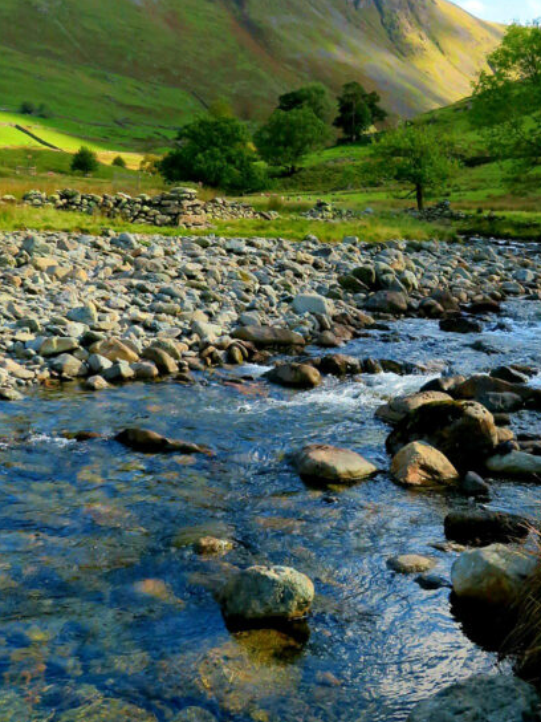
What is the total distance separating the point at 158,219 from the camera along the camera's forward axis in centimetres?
3804

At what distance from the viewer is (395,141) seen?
51514 millimetres

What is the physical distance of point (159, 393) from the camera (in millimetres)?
11744

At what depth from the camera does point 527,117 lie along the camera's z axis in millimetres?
37904

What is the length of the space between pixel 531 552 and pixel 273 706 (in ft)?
7.99

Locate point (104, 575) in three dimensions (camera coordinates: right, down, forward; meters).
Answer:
(-1.27, 1.64, 6.30)

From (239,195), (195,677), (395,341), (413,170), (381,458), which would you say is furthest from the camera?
(239,195)

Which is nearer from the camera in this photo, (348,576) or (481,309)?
(348,576)

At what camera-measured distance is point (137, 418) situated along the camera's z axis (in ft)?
34.4

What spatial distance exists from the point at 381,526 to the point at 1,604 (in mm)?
3235

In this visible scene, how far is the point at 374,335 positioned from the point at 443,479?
8.37 meters

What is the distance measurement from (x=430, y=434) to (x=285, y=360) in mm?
5184

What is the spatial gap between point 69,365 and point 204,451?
3.89 m

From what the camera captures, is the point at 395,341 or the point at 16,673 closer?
the point at 16,673

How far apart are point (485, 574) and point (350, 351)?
9.49 meters

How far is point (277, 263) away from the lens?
2253 cm

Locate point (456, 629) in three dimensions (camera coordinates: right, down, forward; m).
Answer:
(1.32, 1.88, 5.50)

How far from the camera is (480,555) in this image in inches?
225

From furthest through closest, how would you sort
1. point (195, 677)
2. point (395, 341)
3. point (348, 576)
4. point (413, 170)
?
point (413, 170) → point (395, 341) → point (348, 576) → point (195, 677)

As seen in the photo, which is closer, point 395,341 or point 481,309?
point 395,341

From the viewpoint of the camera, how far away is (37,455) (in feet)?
29.4

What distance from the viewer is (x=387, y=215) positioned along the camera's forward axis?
1776 inches

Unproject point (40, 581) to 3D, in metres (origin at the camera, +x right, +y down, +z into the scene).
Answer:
(-1.72, 1.64, 6.19)
